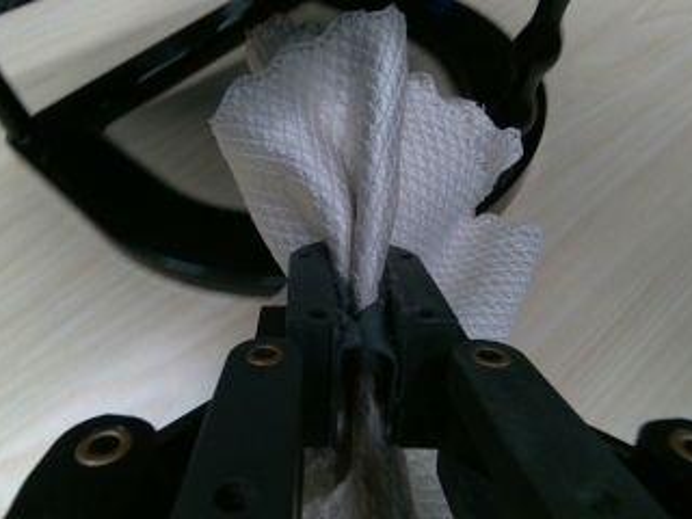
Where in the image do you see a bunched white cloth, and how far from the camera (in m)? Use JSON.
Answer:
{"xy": [362, 139], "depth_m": 0.098}

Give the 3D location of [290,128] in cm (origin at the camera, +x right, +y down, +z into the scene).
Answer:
(-1.2, -2.9, 10.2)

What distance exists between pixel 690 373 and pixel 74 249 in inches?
10.48

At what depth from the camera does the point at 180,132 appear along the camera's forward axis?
26.4 centimetres

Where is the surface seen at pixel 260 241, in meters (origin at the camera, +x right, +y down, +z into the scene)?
(-0.038, -0.008, 0.206)

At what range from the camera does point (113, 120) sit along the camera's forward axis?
271 millimetres

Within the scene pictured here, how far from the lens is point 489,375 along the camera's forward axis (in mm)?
69

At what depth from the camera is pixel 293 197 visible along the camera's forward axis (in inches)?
4.33

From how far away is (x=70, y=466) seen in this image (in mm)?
53

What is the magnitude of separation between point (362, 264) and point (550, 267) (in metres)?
0.142

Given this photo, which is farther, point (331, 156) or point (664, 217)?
point (664, 217)

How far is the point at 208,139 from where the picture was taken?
26.1cm

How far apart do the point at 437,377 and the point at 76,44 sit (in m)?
0.364

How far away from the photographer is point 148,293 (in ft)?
0.667

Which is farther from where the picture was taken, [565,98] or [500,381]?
[565,98]

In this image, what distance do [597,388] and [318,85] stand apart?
0.153 metres

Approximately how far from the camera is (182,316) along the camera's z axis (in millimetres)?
197

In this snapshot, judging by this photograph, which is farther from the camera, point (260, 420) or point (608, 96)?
point (608, 96)
